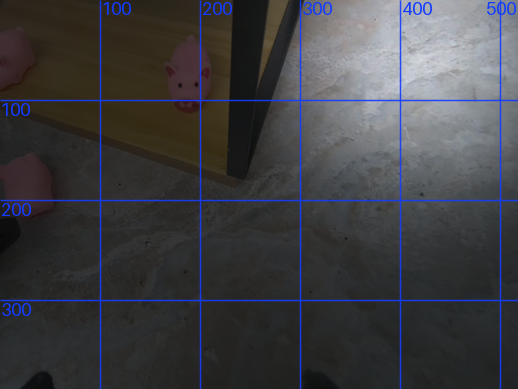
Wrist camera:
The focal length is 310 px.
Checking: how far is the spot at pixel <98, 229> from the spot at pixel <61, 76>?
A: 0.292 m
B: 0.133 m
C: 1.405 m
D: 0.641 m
B
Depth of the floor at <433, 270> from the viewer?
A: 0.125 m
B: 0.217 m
B
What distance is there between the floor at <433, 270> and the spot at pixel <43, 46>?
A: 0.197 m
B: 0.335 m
B
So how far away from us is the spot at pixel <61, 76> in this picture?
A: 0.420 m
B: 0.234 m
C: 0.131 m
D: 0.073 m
B
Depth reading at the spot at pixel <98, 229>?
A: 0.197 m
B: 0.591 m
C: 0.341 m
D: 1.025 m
A
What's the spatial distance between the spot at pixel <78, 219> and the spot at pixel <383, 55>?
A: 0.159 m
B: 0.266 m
B
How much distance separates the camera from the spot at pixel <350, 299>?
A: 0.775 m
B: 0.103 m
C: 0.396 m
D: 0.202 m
D
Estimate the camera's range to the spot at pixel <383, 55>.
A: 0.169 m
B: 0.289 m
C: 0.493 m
B
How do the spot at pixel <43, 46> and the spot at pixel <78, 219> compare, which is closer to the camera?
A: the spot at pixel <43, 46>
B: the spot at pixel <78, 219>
B
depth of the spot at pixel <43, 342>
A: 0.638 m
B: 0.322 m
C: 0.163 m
C
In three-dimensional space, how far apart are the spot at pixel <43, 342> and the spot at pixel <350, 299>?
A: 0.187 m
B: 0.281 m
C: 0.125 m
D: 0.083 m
A
